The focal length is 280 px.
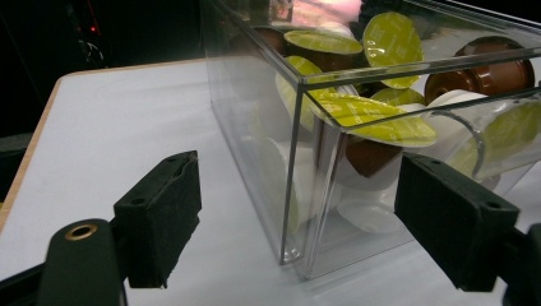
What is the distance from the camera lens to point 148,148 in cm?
27.2

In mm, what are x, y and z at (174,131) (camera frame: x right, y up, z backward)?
(-104, 23, -297)

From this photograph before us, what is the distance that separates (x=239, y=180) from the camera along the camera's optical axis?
0.259 metres

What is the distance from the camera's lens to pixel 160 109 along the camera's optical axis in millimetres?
325

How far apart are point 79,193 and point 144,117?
11.6 centimetres

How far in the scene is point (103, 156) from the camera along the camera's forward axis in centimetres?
25.3

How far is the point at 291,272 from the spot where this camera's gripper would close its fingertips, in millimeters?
118

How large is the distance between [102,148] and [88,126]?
41 millimetres

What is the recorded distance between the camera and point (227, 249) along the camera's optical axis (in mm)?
205

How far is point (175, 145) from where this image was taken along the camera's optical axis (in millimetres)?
281

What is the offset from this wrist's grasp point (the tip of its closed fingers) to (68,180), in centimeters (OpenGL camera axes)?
(-17.5, -1.5, -11.1)

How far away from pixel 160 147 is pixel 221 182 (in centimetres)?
7.7

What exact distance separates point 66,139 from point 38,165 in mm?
37

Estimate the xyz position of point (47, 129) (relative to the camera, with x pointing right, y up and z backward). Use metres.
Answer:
(-0.216, 0.023, -0.266)

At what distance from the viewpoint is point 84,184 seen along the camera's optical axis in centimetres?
22.4

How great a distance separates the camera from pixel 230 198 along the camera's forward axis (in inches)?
9.53

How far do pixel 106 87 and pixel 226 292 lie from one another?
0.296m

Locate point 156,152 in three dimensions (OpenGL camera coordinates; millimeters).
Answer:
(-112, 1, -270)

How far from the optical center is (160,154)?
0.881 ft

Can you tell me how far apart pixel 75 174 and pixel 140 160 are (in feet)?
0.169
